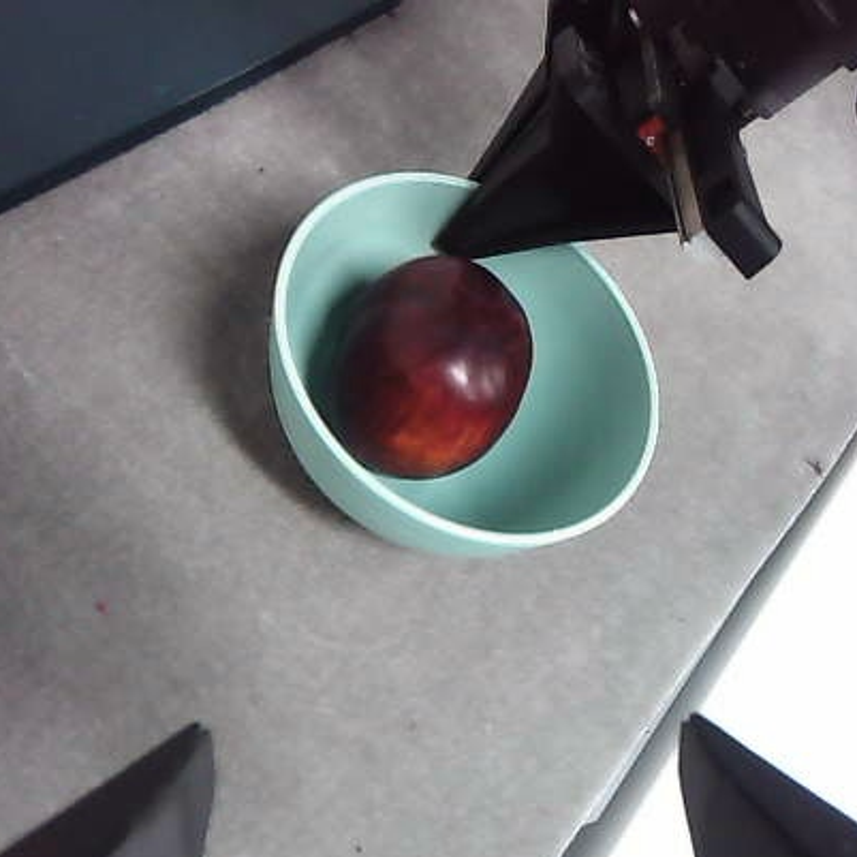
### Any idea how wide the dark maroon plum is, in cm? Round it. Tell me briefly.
My estimate is 5 cm.

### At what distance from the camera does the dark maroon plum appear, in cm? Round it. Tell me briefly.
The depth is 26 cm.

